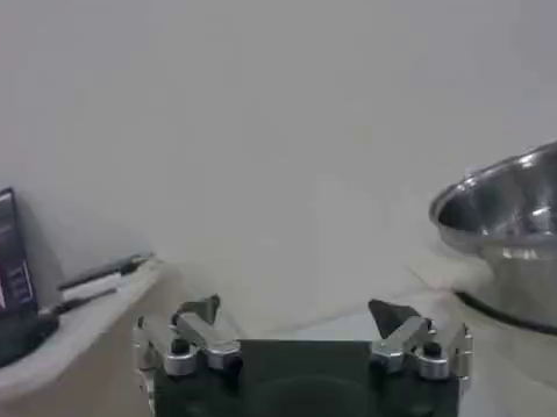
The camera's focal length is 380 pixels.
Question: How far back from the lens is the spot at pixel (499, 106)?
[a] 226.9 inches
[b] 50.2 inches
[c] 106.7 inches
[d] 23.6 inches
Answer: d

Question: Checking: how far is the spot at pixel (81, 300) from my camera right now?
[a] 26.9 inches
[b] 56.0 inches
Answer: a

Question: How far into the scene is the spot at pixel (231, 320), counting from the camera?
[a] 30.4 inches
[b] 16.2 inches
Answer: a

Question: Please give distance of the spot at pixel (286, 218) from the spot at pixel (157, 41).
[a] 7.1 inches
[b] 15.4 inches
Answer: b

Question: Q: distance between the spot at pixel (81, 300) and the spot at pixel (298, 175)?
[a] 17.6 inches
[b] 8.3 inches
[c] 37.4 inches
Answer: a

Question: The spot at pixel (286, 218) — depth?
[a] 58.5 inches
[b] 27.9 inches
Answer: b

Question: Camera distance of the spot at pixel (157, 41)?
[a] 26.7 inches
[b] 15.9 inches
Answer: a

